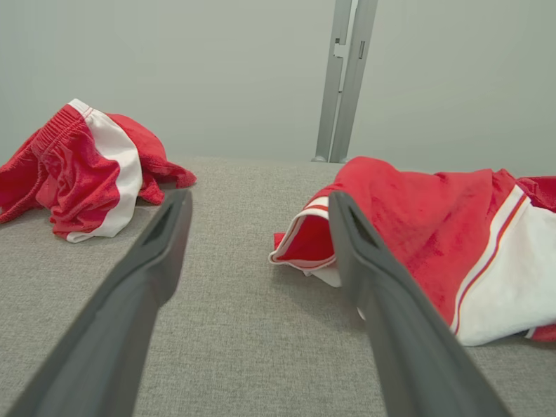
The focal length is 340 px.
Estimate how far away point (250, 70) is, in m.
0.735
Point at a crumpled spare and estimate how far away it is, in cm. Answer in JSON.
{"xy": [81, 166], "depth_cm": 29.1}
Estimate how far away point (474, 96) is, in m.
0.736
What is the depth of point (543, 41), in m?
0.676
